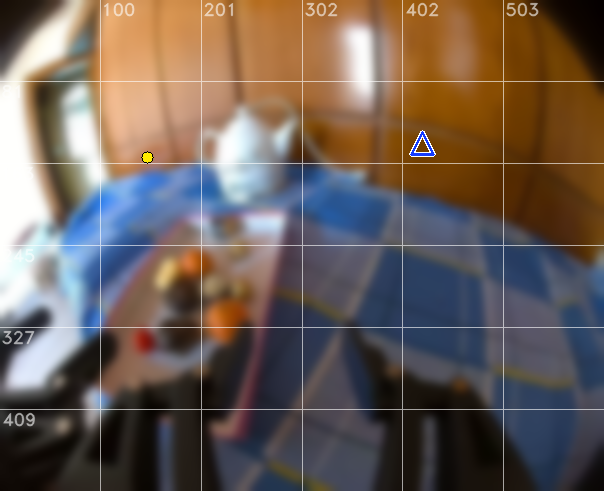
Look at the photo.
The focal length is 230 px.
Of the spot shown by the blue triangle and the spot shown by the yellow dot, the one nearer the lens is the spot shown by the blue triangle.
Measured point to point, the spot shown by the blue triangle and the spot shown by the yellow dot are 44.3 inches apart.
